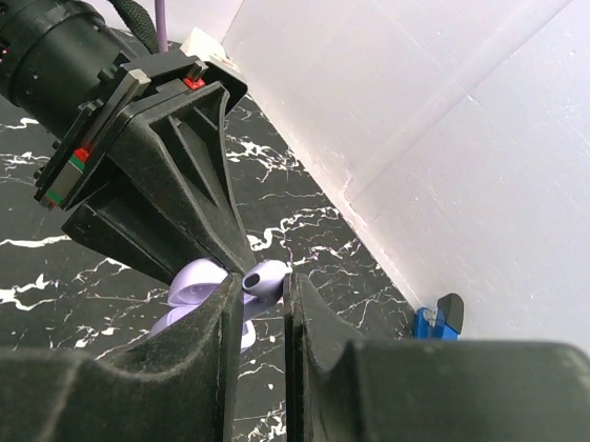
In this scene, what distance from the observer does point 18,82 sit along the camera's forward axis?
17.9 cm

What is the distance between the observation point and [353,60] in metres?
0.624

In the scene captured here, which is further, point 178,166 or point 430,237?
point 430,237

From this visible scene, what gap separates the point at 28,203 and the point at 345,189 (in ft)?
1.460

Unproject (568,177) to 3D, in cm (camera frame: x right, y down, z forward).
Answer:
(31.2, -5.0, 47.6)

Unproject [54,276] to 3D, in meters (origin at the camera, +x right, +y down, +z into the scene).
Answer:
(-0.188, 0.043, 0.315)

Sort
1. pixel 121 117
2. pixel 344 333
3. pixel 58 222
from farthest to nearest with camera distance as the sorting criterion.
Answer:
pixel 58 222 → pixel 121 117 → pixel 344 333

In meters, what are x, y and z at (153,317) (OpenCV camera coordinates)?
(-0.119, 0.081, 0.341)

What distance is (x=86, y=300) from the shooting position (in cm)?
31.8

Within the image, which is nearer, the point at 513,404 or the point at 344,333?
the point at 513,404

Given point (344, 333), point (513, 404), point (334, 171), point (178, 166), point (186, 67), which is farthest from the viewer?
point (334, 171)

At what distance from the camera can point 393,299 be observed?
56.7 centimetres

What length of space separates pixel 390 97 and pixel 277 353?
0.396 meters

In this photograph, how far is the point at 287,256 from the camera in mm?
496

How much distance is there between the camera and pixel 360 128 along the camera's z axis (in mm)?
634

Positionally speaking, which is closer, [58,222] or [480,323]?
[58,222]

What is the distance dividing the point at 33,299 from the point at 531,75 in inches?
21.69

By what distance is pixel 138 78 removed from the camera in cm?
15.5

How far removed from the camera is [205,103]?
223 mm

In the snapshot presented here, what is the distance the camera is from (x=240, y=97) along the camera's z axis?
28.8cm

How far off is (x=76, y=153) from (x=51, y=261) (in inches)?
7.74

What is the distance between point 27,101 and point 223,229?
10.6cm

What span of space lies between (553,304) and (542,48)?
300mm
